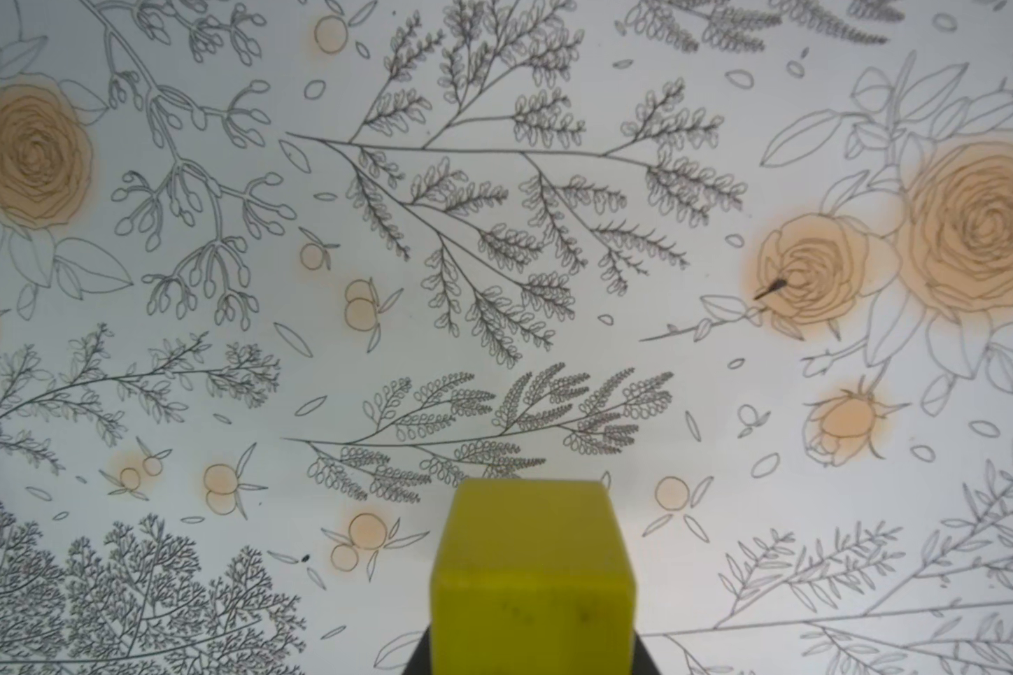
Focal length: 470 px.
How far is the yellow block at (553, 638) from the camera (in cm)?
7.0
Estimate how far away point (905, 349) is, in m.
0.121
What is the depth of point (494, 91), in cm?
12.4
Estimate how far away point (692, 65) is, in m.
0.119
